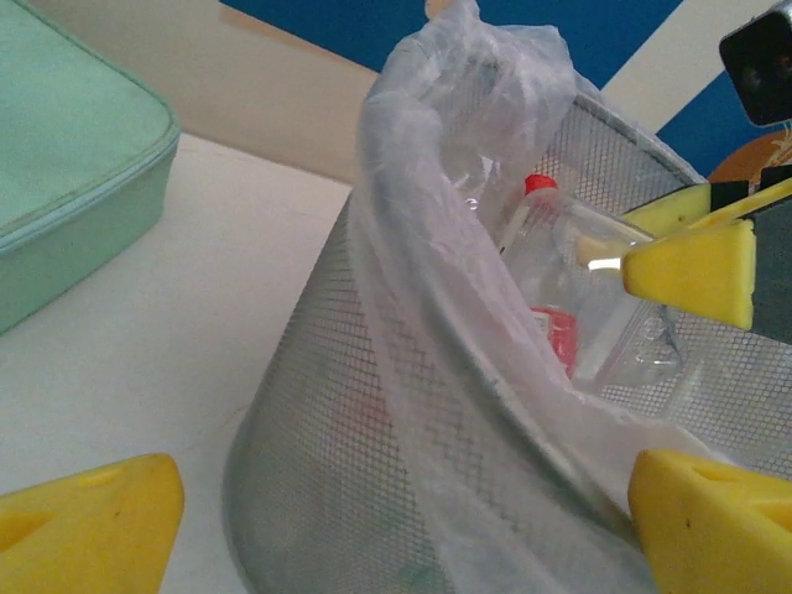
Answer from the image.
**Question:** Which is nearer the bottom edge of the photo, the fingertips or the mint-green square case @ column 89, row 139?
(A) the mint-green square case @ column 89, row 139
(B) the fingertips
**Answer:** B

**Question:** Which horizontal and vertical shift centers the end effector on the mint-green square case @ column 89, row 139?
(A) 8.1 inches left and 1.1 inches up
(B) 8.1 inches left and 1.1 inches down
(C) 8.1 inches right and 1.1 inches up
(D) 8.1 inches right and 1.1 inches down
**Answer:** A

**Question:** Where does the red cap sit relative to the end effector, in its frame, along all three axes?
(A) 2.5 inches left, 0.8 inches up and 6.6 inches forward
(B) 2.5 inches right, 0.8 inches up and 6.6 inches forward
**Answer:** B

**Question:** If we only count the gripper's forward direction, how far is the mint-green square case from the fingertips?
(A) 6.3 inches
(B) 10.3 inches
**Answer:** B

